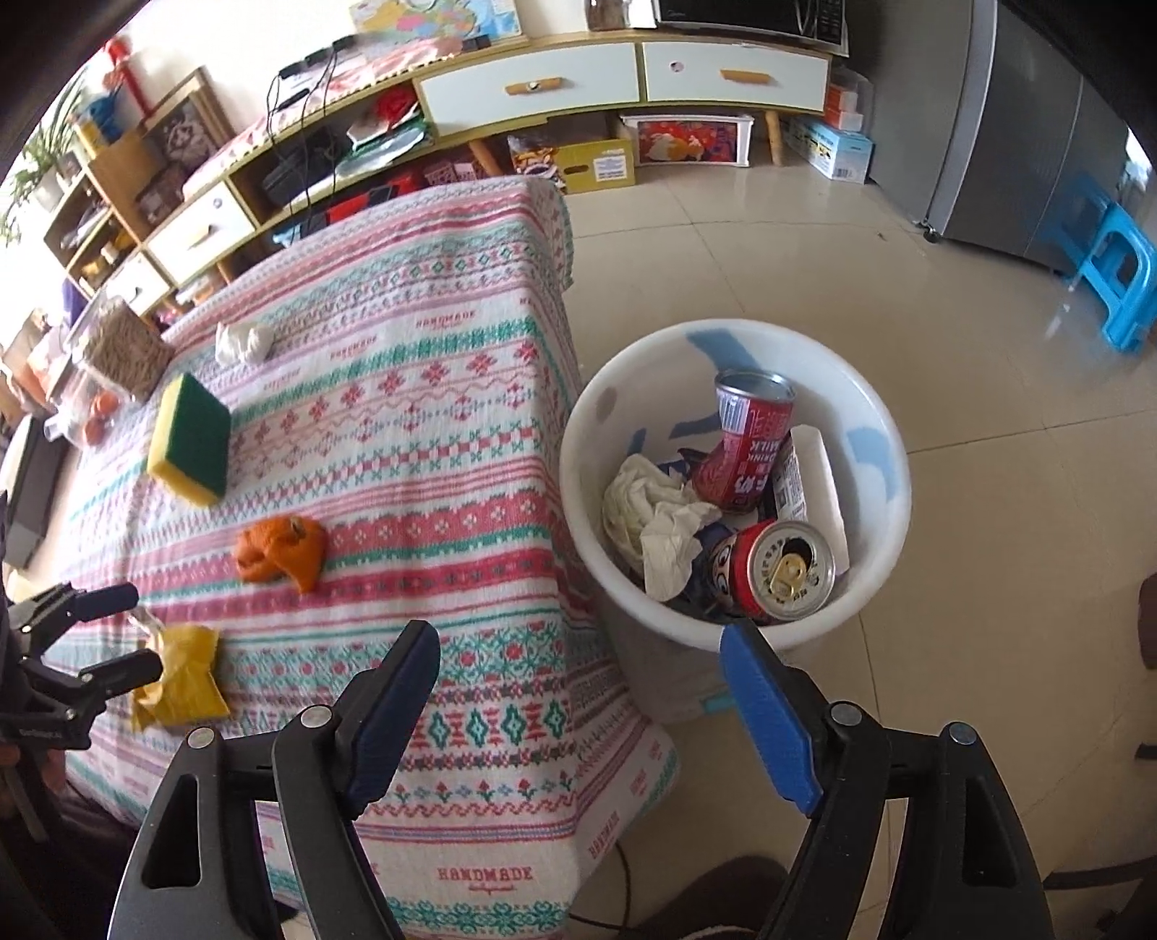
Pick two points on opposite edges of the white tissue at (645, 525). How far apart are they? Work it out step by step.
True span ≈ 6.1 cm
Edges: (603, 500), (696, 556)
Span in pixels = √((696 - 603)² + (556 - 500)²) = 109 px
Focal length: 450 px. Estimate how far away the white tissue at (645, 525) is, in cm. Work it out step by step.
Depth = focal length × true span / span in pixels = 450 × 6.1 / 109 = 25.2 cm
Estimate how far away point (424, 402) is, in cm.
23.2
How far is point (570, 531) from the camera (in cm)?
21.1
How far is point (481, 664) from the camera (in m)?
0.174
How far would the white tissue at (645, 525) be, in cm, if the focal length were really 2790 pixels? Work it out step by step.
Depth = focal length × true span / span in pixels = 2790 × 6.1 / 109 = 156.1 cm
